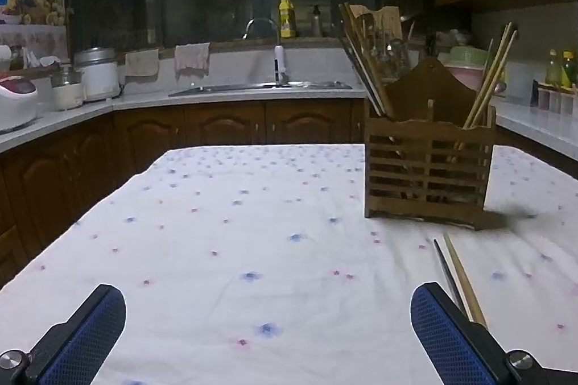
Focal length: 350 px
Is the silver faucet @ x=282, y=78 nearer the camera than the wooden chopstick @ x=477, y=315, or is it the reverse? wooden chopstick
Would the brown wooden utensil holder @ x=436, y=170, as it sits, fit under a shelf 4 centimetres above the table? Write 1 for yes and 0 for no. 0
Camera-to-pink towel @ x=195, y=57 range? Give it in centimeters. 186.4
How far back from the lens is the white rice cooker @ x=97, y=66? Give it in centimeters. 161.6
